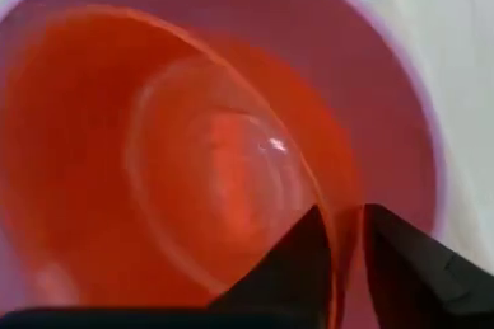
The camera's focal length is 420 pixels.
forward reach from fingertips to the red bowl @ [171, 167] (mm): 47
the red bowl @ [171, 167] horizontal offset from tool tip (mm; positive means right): -63
